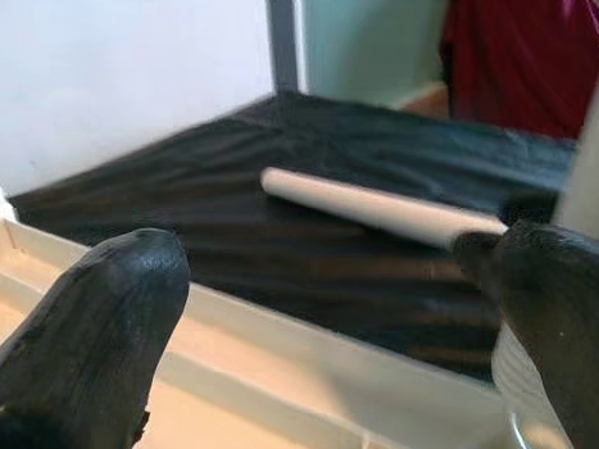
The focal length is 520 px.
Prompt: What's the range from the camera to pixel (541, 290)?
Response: Roughly 8.1 cm.

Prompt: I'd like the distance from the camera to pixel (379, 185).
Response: Roughly 56.3 cm.

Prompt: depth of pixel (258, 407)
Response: Roughly 28.3 cm.

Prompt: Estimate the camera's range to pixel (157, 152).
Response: Roughly 69.3 cm.

